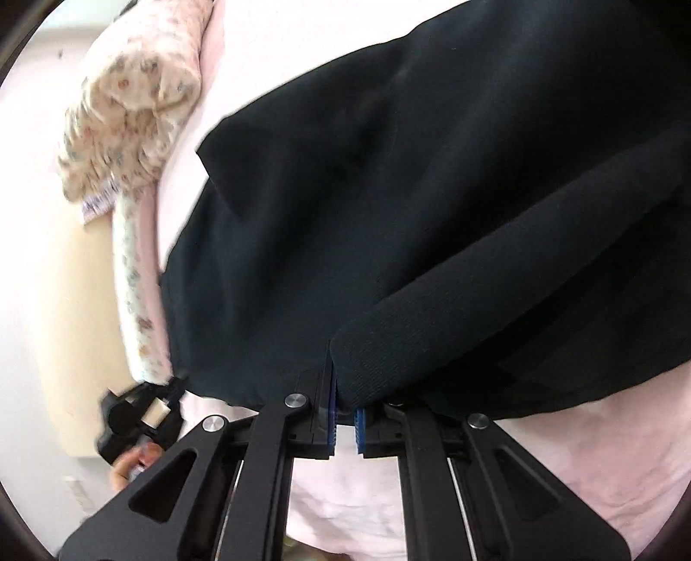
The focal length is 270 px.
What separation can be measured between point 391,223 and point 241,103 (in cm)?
28.4

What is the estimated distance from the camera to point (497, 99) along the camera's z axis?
8.9cm

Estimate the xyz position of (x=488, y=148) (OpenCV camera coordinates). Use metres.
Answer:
(0.067, -0.062, 0.099)

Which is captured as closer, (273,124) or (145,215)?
(273,124)

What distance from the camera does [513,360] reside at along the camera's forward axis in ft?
0.355

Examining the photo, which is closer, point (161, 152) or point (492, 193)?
point (492, 193)

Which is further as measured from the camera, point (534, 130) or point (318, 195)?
point (318, 195)

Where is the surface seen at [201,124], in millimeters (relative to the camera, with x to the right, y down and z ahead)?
(-250, -277, 357)

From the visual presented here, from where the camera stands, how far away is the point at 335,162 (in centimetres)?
16.2

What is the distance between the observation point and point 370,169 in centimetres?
15.1

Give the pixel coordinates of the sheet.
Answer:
(561, 465)

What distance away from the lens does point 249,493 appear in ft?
0.138

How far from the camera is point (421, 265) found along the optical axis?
134 millimetres

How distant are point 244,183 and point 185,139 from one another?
1.268 ft

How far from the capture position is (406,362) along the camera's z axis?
8.5 centimetres

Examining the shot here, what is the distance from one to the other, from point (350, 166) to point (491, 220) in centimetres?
9.2

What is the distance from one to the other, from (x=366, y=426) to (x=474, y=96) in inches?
6.06

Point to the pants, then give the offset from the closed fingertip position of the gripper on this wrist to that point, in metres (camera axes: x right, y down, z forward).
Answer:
[432, 194], offset (0.043, -0.080, -0.006)

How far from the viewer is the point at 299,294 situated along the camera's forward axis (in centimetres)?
18.9
